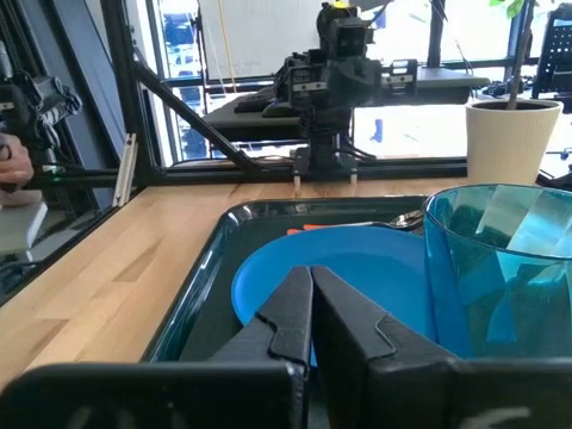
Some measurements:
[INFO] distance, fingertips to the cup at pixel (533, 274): 0.096 metres
